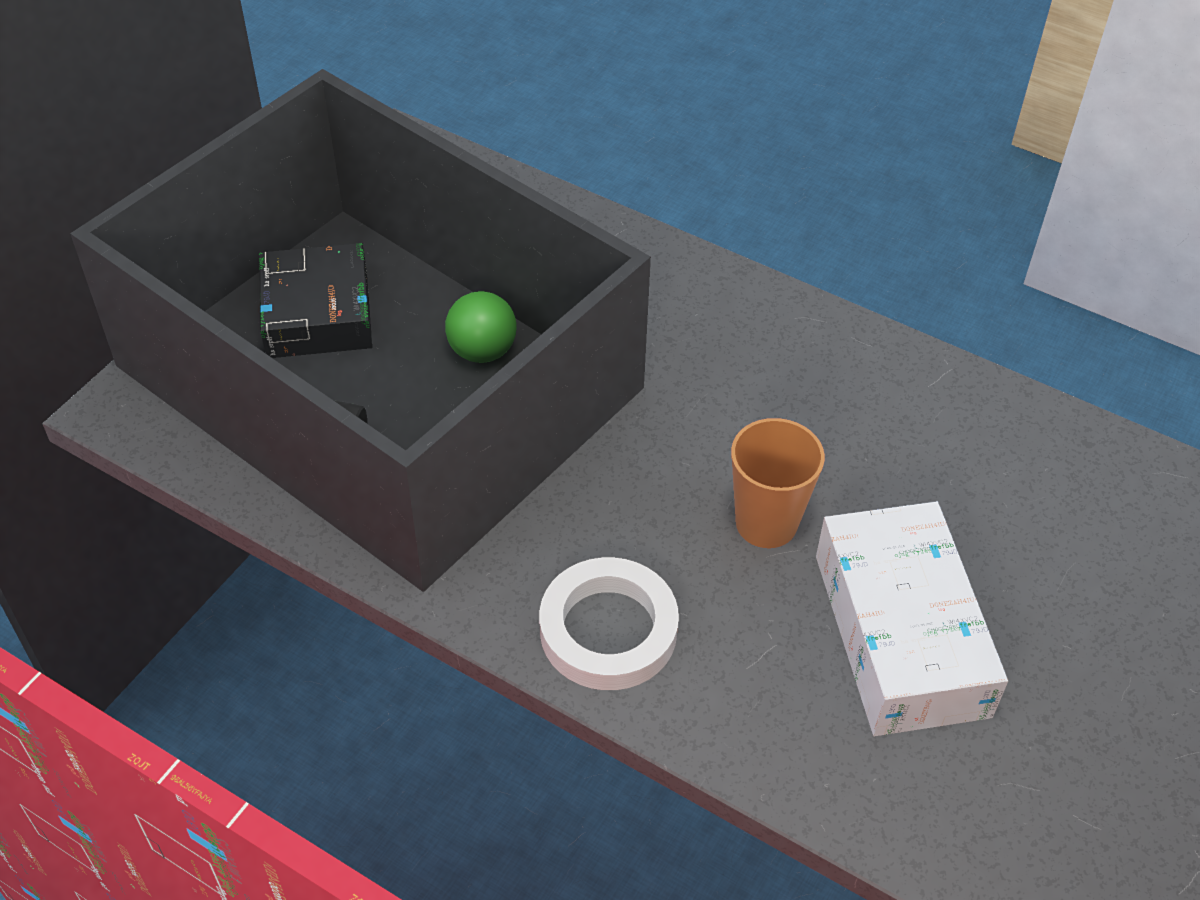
[INFO] the cup @ (778, 466) to point (849, 522) straight line (meters): 0.09
[INFO] the ball @ (480, 327) to the box @ (314, 300) straight line (meters): 0.17
[INFO] point (939, 562) to point (455, 401) straight line (meters): 0.47
